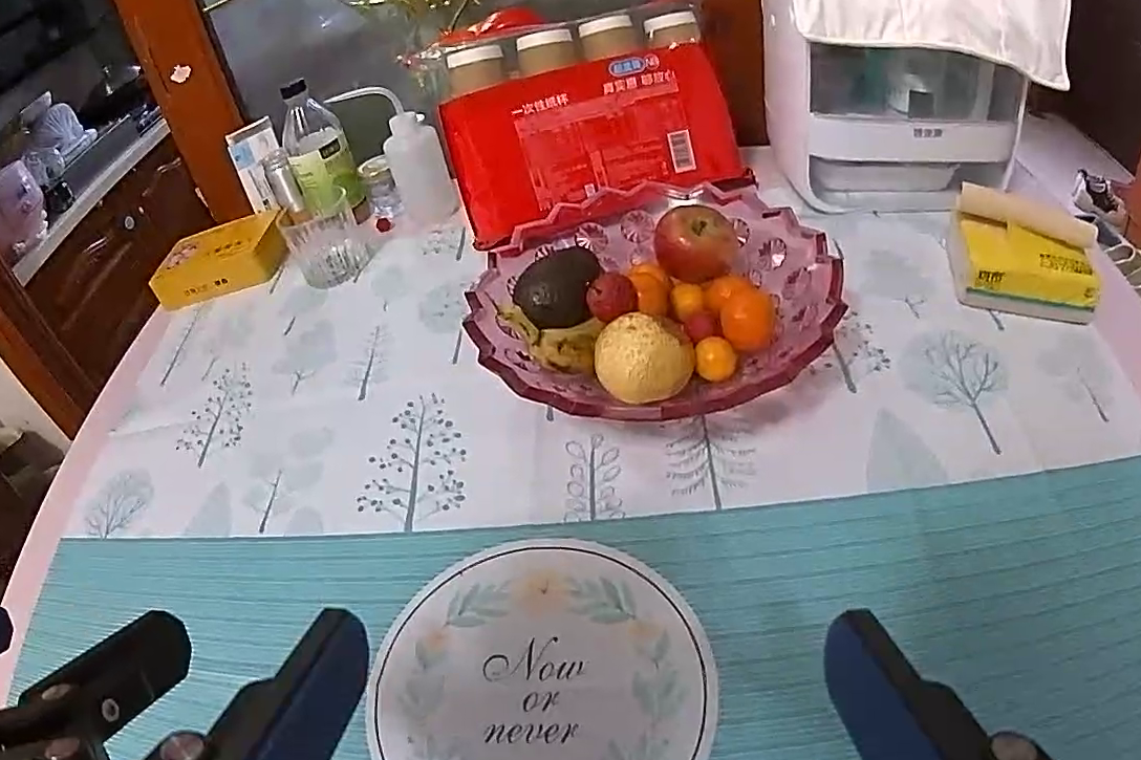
**Question:** Would a 2 inches slot accommodate the red apple seen at <696, 242> widthwise?
[A] No
[B] Yes
**Answer:** [A] No

**Question:** Calculate the distance from the red apple seen at <696, 242> to the white appliance seen at <909, 63>.
[A] 11.2 inches
[B] 16.6 inches
**Answer:** [A] 11.2 inches

**Question:** Tell me the distance from the viewpoint to the yellow sponge pack seen at <1024, 258>.
[A] 41.5 inches
[B] 17.2 inches
[C] 11.1 inches
[D] 26.7 inches
**Answer:** [B] 17.2 inches

**Question:** Could you work out the distance between the dark avocado seen at <558, 285> and the spotted banana seen at <558, 344>?
[A] 3.4 inches
[B] 1.9 inches
**Answer:** [B] 1.9 inches

